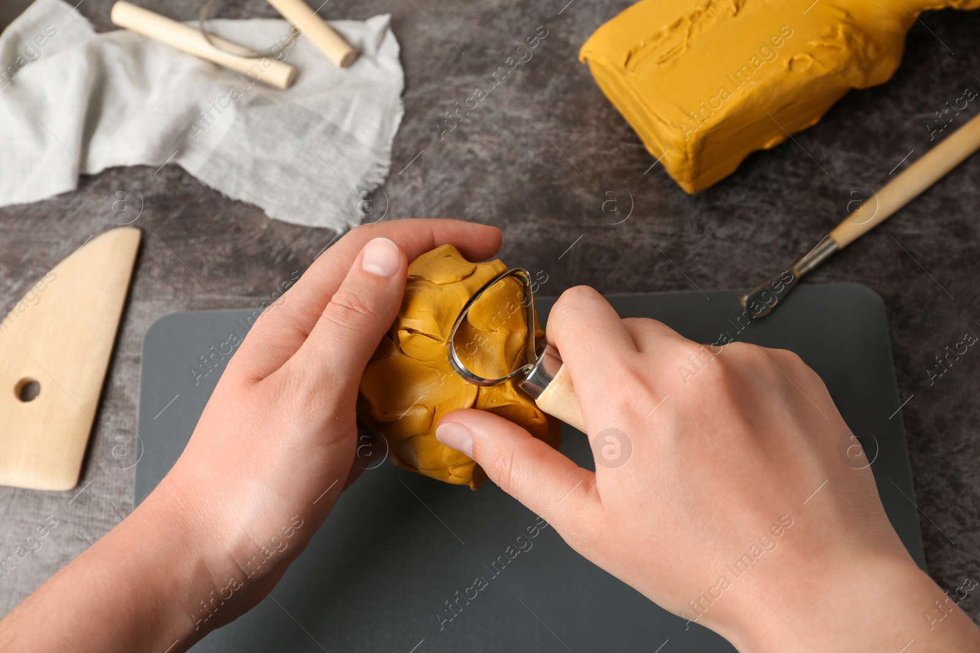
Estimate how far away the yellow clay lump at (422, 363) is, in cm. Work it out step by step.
Opposite edges: (450, 244), (450, 483)
Physical size ≈ 7.9 cm
Apparent size = 483 - 244 = 239 px
Focal length ≈ 1330 px
Distance from the camera = focal length × physical size / apparent size = 1330 × 7.9 / 239 = 44.0 cm
